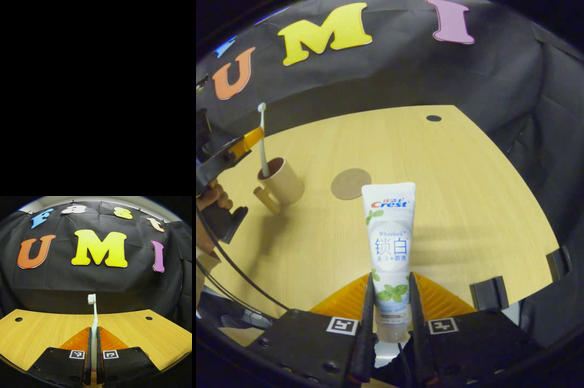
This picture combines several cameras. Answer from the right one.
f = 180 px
> I'd like the distance from the camera to the desktop located at (469, 204). Report lengths in m. Use a full sentence.
Looking through the camera, the desktop located at (469, 204) is about 0.32 m away.
> Depth reading at the spot at pixel (341, 101) (m)? Use a full sentence.
The camera sees the spot at pixel (341, 101) at a depth of 0.59 m.
> Which lies at the greater depth: the spot at pixel (345, 178) or the spot at pixel (419, 111)? Use a full sentence.
From the camera's viewpoint, the farther of the spot at pixel (345, 178) and the spot at pixel (419, 111) is the spot at pixel (419, 111).
> Can you tell if the spot at pixel (497, 281) is closer to the camera than the spot at pixel (513, 218)? Reply YES or NO.
YES
> In terms of distance from the camera, does the spot at pixel (490, 127) exceed the spot at pixel (356, 250)? Reply YES or NO.
YES
